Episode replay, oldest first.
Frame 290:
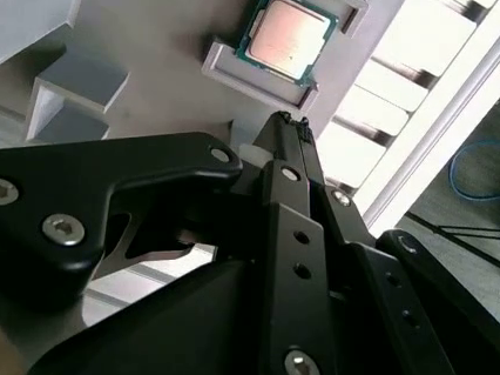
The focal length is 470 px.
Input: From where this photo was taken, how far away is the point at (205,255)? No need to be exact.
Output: approximately 0.33 m
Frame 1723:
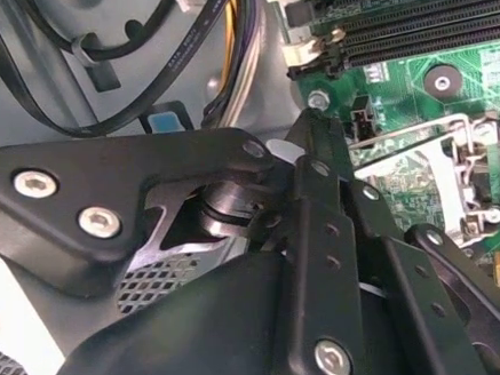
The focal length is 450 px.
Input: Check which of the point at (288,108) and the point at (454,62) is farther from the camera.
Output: the point at (288,108)
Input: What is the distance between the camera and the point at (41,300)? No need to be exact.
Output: approximately 0.07 m
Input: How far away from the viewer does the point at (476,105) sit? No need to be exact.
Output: approximately 0.15 m
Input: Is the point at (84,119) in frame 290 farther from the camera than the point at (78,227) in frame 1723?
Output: yes
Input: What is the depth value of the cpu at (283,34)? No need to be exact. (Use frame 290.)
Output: approximately 0.22 m
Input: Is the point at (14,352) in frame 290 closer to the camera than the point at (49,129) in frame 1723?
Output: yes
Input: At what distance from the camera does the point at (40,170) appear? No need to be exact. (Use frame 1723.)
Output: approximately 0.08 m
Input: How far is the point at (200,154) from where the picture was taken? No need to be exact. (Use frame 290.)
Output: approximately 0.11 m
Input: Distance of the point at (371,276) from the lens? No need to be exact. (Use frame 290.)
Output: approximately 0.09 m
